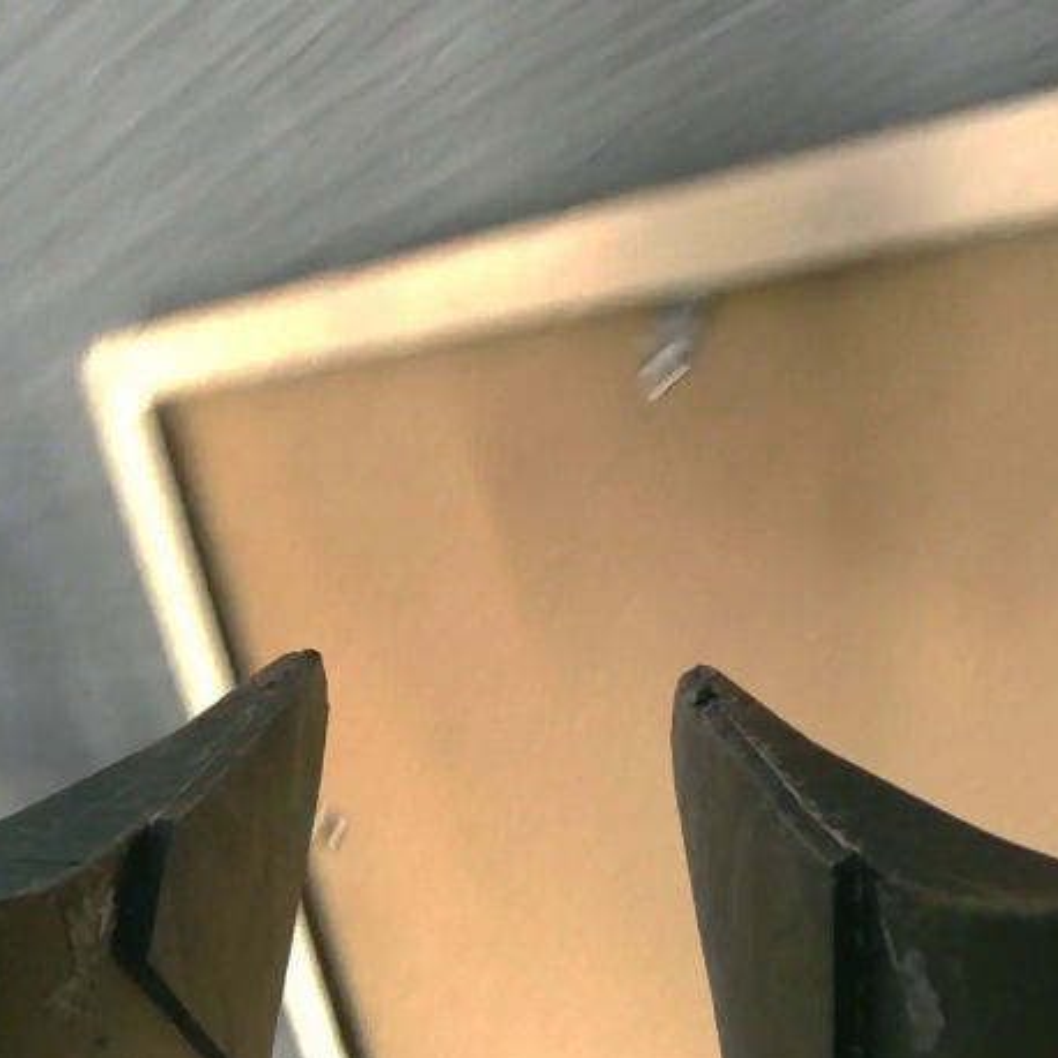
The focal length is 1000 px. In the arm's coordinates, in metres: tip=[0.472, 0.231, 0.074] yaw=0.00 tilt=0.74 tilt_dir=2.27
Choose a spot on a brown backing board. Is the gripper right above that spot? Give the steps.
Brown backing board: at (1054, 495)
Going straight down, the gripper lands at: (651, 572)
Error right in the image ~ 0.068 m
Error up in the image ~ 0.025 m
Image right, in the arm's axes = (cos(yaw), sin(yaw)) = (cos(0.00), sin(0.00)) = (1.000, 0.000)
Image up, in the arm's axes = (-sin(yaw), cos(yaw)) = (0.000, 1.000)
Move = error right * image right + error up * image up = 0.068 * (1.000, 0.000) + 0.025 * (0.000, 1.000) = (0.068, 0.025) m
New position = tip + move = (0.472, 0.231) + (0.068, 0.025) = (0.540, 0.256) m
Length of the move = sqrt(0.068**2 + 0.025**2) = 0.072 m
Lined up (within 0.02 m)? 0.072 >= 0.02, so no
